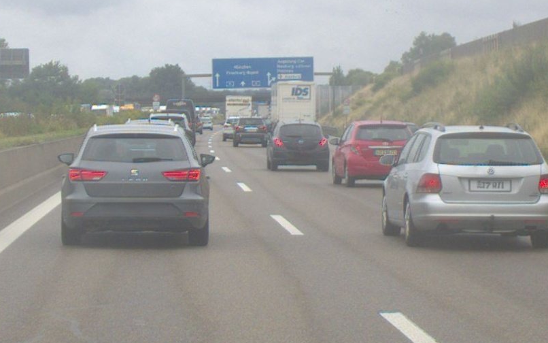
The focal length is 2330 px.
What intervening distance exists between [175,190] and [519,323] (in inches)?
317

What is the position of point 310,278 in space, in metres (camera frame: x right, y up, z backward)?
(0.35, -1.01, -22.27)

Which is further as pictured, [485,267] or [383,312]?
[485,267]

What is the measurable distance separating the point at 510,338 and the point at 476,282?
5.65m

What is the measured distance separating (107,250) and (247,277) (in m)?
4.28

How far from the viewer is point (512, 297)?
2026 cm

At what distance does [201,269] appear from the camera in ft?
77.2

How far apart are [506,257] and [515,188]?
0.79 m

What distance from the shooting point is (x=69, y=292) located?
66.0 feet

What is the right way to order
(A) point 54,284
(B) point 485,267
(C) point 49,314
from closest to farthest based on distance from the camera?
(C) point 49,314 → (A) point 54,284 → (B) point 485,267

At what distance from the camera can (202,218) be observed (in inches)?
986

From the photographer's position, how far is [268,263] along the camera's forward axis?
25.0 m

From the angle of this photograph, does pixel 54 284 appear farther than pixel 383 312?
Yes

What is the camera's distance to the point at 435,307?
1930 centimetres

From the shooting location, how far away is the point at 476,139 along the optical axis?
26082mm

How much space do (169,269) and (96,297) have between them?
364cm

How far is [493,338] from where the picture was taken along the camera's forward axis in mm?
16453

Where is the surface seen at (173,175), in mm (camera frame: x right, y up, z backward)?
(-1096, -41, -25273)

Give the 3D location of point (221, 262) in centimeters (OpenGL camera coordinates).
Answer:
(-56, -96, -2476)

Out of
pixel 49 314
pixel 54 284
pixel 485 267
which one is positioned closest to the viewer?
pixel 49 314

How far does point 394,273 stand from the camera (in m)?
23.1

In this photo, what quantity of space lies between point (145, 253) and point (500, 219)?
12.9 feet
